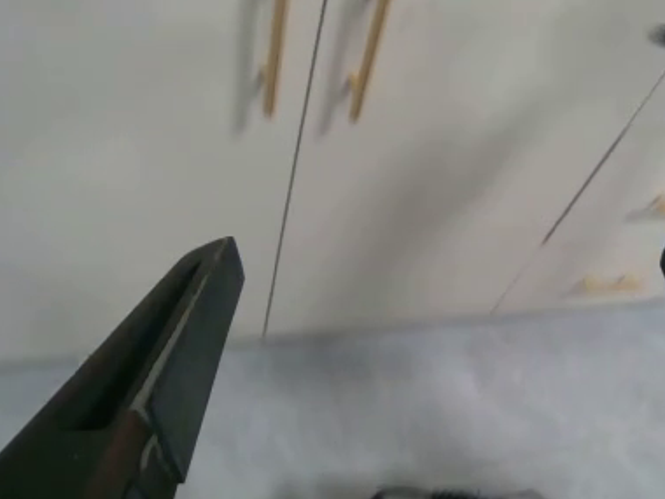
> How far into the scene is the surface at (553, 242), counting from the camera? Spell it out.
thirty-three inches
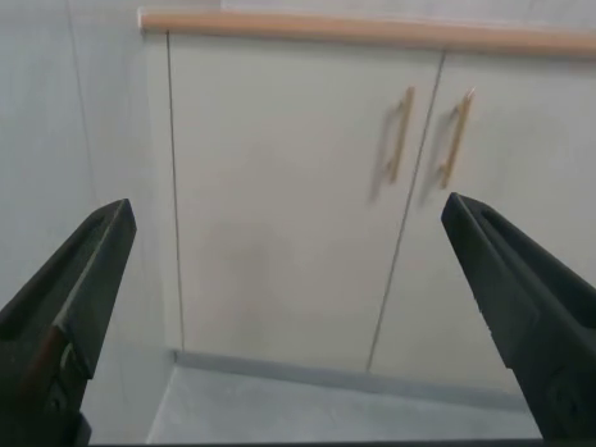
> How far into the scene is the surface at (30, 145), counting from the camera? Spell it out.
sixteen inches
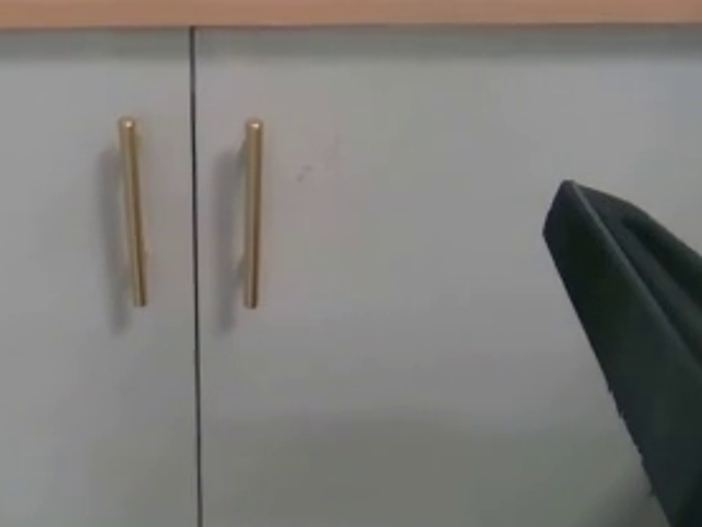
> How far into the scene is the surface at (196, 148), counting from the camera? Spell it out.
twenty-one inches
